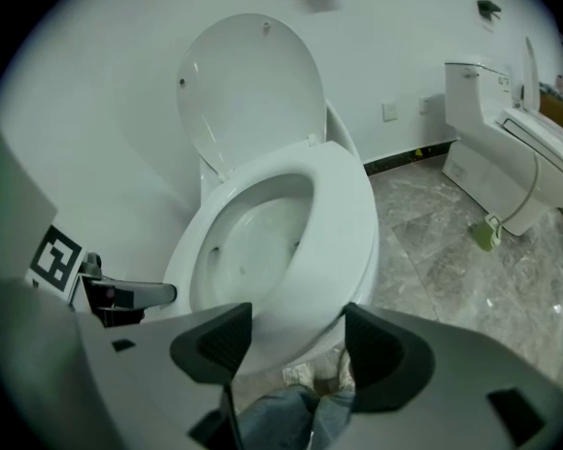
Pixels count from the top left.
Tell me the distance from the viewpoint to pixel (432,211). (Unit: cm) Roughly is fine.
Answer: Approximately 47 centimetres.
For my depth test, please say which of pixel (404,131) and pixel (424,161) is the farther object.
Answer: The more distant is pixel (424,161).
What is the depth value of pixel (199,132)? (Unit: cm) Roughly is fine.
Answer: The camera is 35 centimetres from pixel (199,132).
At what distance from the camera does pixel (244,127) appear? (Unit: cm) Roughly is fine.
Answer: Approximately 34 centimetres.
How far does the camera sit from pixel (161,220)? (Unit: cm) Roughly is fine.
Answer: I'd estimate 68 centimetres.
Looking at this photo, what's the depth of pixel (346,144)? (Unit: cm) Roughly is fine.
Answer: About 26 centimetres.
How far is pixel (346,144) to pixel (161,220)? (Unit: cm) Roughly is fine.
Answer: It's about 89 centimetres.
